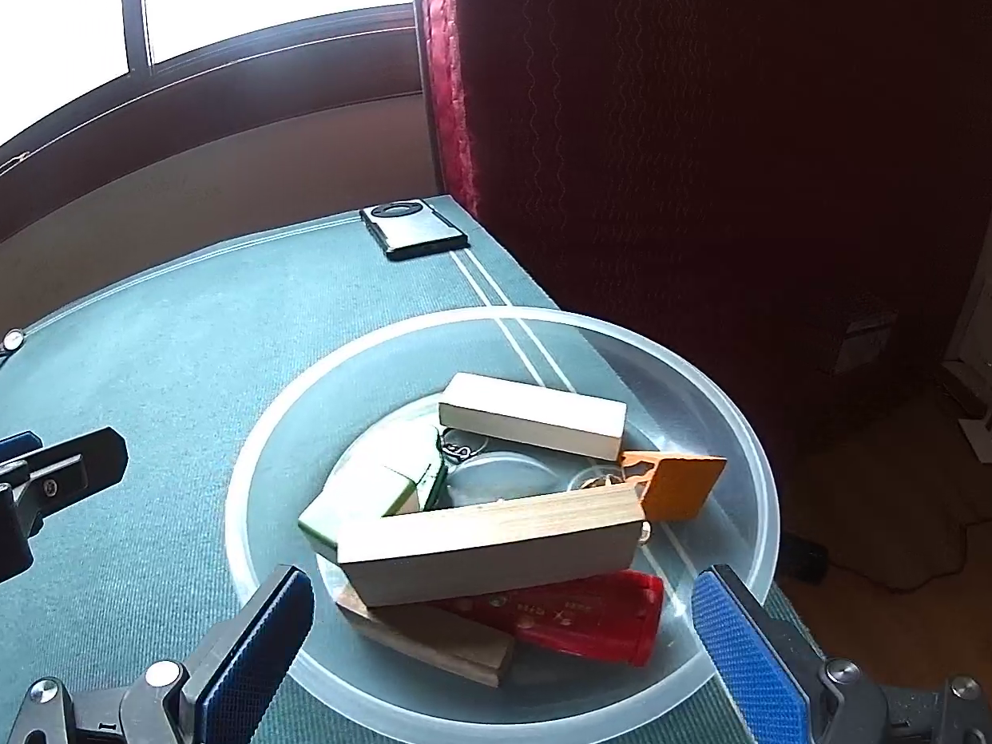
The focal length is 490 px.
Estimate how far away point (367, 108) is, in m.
0.582
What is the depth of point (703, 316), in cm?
67.5
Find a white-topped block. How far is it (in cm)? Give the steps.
Pixel: (531, 415)
Edges: (439, 396), (623, 434)
Size in the image = √((623 − 439)² + (434 − 396)²) = 188 px
Physical size ≈ 9.0 cm
Depth = focal length × physical size / size in the image = 490 × 9.0 / 188 = 23.5 cm
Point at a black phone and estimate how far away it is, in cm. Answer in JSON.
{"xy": [415, 231], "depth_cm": 43.9}
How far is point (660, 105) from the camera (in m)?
0.458
